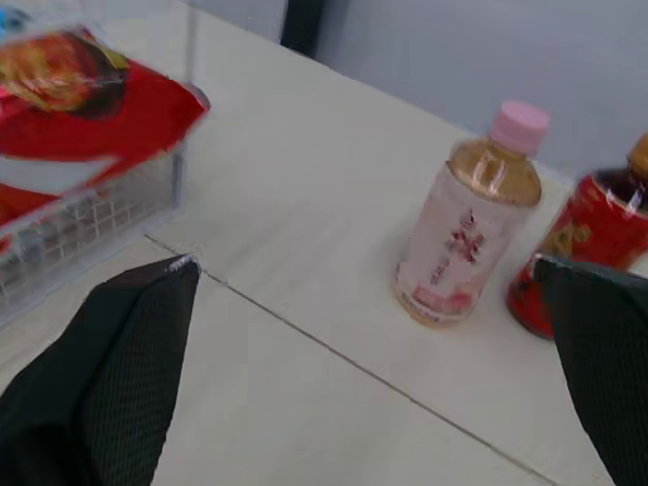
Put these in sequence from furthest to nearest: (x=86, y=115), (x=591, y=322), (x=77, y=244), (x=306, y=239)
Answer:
(x=306, y=239), (x=77, y=244), (x=86, y=115), (x=591, y=322)

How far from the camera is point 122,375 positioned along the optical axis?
0.217 ft

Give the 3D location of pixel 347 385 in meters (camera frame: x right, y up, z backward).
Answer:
(0.014, -0.086, -0.305)

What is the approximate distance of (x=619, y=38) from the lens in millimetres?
563

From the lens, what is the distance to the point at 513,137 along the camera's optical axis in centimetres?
26.4

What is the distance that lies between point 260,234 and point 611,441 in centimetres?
31.1

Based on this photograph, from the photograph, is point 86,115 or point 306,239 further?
point 306,239

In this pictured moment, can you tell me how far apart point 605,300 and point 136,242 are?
0.998 feet

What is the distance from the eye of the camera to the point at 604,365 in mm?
79

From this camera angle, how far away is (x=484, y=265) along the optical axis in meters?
0.309

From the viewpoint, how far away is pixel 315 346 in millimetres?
321

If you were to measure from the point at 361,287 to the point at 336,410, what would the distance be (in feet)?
0.326

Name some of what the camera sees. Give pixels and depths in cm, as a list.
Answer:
- pink-capped bottle (470,233): 29.3 cm
- red bottle (594,242): 30.8 cm

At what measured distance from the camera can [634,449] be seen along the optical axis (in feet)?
0.236

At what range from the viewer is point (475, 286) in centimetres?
32.3

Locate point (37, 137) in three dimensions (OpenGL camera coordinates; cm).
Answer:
(-13.0, 4.8, -22.3)

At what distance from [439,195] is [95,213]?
0.206m

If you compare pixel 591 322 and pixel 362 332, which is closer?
pixel 591 322
